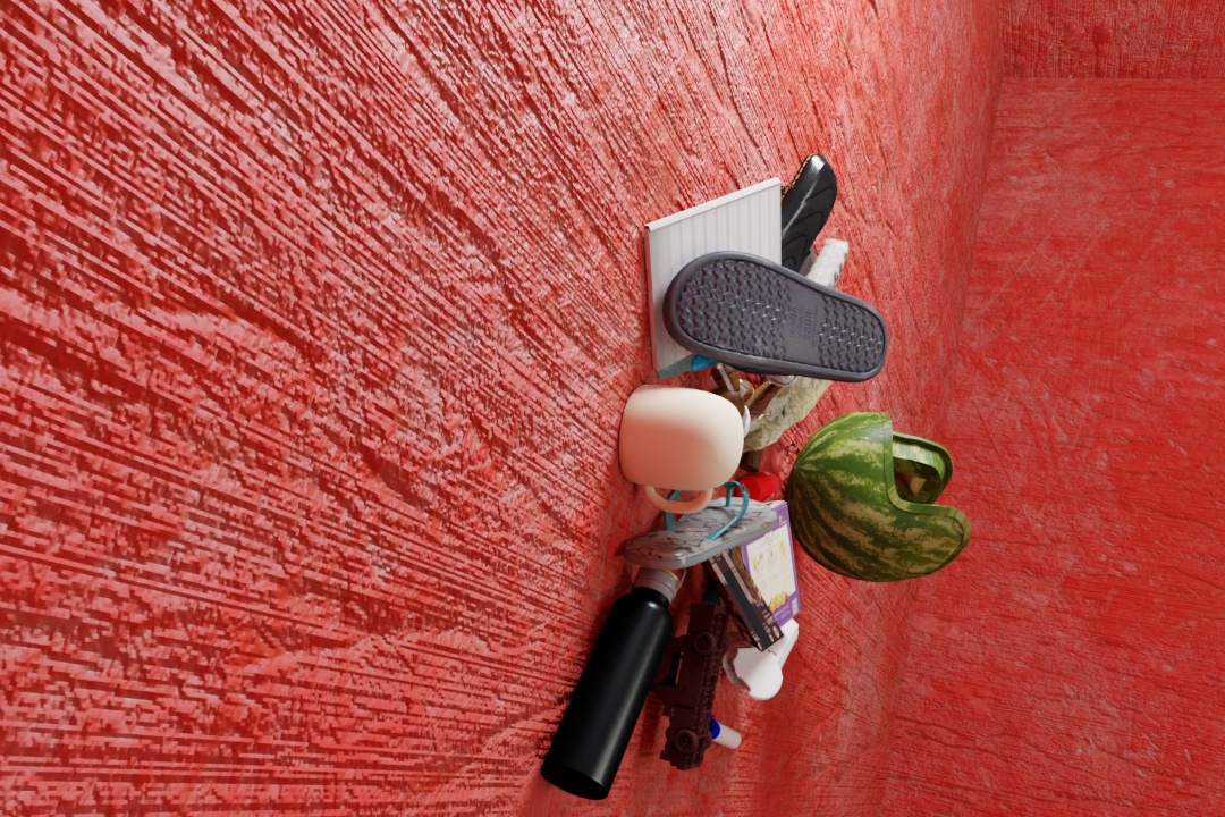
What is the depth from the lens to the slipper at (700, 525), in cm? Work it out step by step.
Edges: (630, 563), (769, 504)
Real size across the view ≈ 15.5 cm
Apparent size = √((769 - 630)² + (563 - 504)²) = 151 px
Focal length ≈ 1040 px
Distance = focal length × real size / apparent size = 1040 × 15.5 / 151 = 106.8 cm
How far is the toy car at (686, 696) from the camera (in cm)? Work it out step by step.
Edges: (704, 602), (676, 768)
Real size across the view ≈ 17.9 cm
Apparent size = √((704 - 676)² + (768 - 602)²) = 168 px
Distance = focal length × real size / apparent size = 1040 × 17.9 / 168 = 110.8 cm
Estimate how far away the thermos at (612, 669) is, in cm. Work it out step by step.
Edges: (660, 569), (570, 793)
Real size across the view ≈ 21.9 cm
Apparent size = √((660 - 570)² + (793 - 569)²) = 241 px
Distance = focal length × real size / apparent size = 1040 × 21.9 / 241 = 94.5 cm
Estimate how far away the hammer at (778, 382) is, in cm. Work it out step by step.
Edges: (818, 253), (748, 471)
Real size across the view ≈ 29.6 cm
Apparent size = √((818 - 748)² + (471 - 253)²) = 229 px
Distance = focal length × real size / apparent size = 1040 × 29.6 / 229 = 134.4 cm
